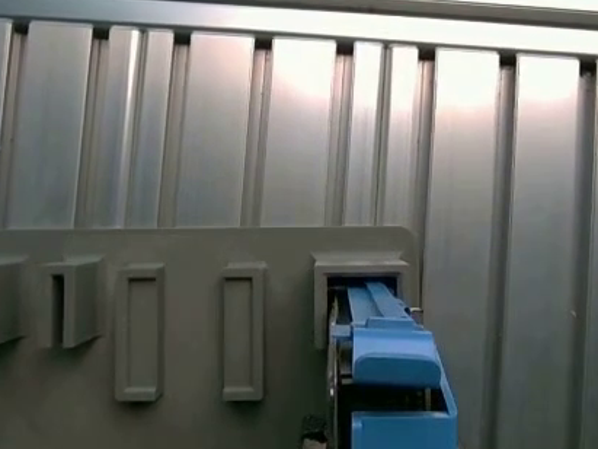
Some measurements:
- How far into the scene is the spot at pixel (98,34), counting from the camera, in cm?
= 28.2
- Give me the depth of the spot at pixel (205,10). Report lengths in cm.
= 27.4
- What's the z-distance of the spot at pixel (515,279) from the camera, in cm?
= 27.0
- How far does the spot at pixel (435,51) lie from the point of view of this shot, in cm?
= 27.0
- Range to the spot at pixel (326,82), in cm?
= 27.3
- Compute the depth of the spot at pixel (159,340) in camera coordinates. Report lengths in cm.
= 26.6
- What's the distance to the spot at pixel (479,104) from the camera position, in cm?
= 26.9
